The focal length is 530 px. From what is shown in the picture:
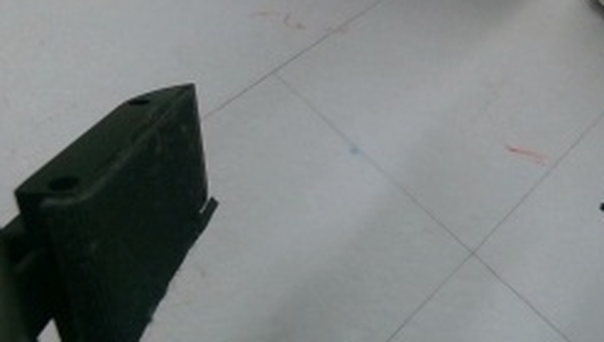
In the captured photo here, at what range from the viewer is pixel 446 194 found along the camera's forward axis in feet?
0.54

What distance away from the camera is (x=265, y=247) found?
15.8 cm

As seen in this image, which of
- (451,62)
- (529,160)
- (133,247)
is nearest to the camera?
(133,247)

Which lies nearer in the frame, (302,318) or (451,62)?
(302,318)

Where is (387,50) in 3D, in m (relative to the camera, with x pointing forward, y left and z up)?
(0.194, -0.032, 0.045)

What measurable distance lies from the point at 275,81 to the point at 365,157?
0.04 metres

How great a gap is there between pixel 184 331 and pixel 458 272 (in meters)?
0.08

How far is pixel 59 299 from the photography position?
7.8 centimetres

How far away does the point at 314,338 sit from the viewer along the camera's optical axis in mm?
145

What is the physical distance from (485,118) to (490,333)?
74mm

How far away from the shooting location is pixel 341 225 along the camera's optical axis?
0.16 m

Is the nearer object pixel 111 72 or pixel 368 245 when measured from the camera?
pixel 368 245

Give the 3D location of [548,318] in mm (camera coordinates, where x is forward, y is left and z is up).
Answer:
(143, -70, -42)

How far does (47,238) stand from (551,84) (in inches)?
6.74

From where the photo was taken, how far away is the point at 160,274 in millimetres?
91

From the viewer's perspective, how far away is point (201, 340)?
0.478 feet

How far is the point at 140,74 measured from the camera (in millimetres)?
191

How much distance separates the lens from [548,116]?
0.18 metres

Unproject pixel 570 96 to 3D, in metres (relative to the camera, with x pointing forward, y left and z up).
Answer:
(0.181, -0.098, 0.027)

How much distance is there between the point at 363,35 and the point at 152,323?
0.399 feet

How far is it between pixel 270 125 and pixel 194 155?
0.08m

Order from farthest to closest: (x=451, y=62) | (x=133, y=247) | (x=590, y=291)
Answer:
(x=451, y=62), (x=590, y=291), (x=133, y=247)

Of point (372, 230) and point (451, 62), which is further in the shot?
point (451, 62)
